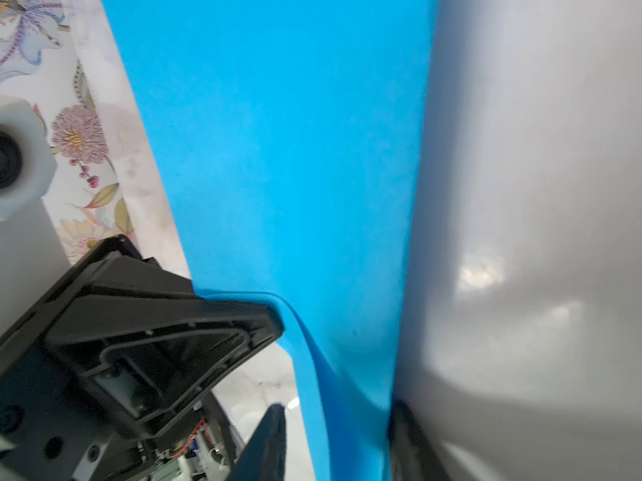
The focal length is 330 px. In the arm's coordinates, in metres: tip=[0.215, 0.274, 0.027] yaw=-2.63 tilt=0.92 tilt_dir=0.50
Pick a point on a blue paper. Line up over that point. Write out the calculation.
Blue paper: pixel (275, 48)
Going straight down, the gripper lands at: (353, 407)
Gap right in the picture ≈ -0.015 m
Gap up in the picture ≈ 0.089 m
Picture right, in the arm's axes = (cos(yaw), sin(yaw)) = (cos(-2.63), sin(-2.63)) = (-0.872, -0.490)
Picture up, in the arm's axes = (-sin(yaw), cos(yaw)) = (0.490, -0.872)
Move = gap right * picture right + gap up * picture up = -0.015 * (-0.872, -0.490) + 0.089 * (0.490, -0.872) = (0.057, -0.070) m
New position = tip + move = (0.215, 0.274) + (0.057, -0.070) = (0.272, 0.204) m
Length of the move = sqrt(0.057^2 + (-0.070)^2) = 0.090 m
Already lined up (within 0.02 m)? 0.090 >= 0.02, so no
